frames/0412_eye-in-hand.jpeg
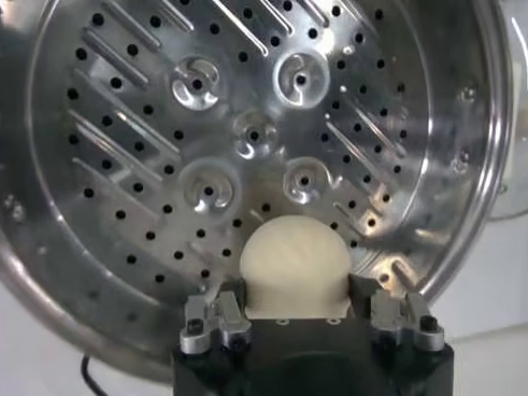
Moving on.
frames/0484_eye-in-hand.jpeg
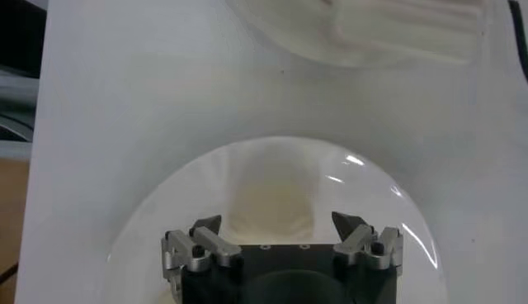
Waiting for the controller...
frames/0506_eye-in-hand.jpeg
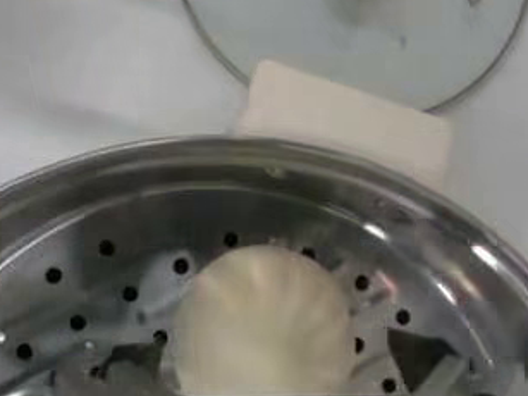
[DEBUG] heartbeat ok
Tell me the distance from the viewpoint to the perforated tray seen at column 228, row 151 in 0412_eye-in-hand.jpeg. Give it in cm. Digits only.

25.4

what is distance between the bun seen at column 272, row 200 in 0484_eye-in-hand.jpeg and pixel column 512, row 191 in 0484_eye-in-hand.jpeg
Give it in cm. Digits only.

27.7

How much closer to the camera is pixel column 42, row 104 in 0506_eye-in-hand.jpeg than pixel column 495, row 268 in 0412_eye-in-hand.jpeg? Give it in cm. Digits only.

10.5

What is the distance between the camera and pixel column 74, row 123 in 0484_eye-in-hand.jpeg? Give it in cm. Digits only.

24.1

